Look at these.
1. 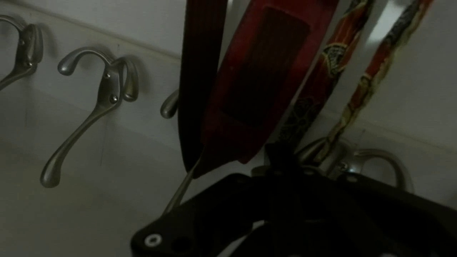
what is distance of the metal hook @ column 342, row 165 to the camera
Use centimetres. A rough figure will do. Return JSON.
{"answer_cm": 16}
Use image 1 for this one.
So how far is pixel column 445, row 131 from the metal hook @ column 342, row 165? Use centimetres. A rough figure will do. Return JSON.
{"answer_cm": 7}
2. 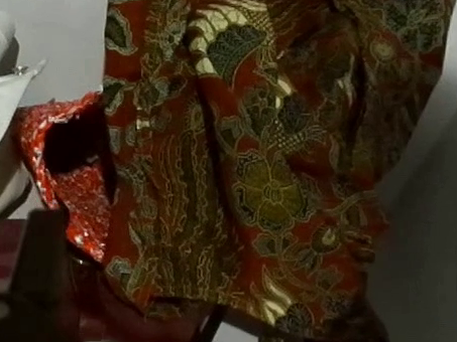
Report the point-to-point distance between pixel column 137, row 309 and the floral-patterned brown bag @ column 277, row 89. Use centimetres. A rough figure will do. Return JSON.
{"answer_cm": 23}
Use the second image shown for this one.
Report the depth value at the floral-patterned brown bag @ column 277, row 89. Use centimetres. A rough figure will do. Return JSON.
{"answer_cm": 66}
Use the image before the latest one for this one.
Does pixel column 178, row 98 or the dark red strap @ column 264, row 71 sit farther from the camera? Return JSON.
{"answer": "pixel column 178, row 98"}
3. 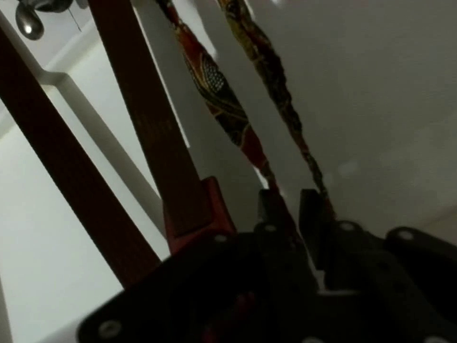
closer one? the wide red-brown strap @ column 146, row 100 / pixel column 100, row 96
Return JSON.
{"answer": "wide red-brown strap @ column 146, row 100"}
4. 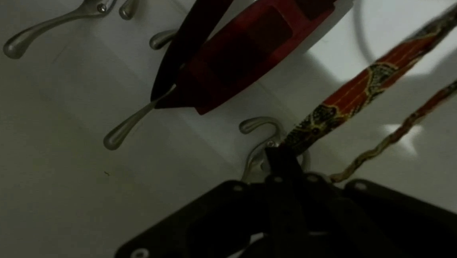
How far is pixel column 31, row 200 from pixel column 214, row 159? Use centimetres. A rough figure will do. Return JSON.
{"answer_cm": 13}
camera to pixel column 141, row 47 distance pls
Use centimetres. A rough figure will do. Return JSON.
{"answer_cm": 24}
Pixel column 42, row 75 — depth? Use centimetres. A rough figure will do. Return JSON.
{"answer_cm": 25}
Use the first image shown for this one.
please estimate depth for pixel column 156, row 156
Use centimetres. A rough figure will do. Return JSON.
{"answer_cm": 21}
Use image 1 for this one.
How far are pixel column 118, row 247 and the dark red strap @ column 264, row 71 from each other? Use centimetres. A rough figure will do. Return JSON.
{"answer_cm": 16}
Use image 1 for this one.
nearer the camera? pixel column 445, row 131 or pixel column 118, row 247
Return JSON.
{"answer": "pixel column 445, row 131"}
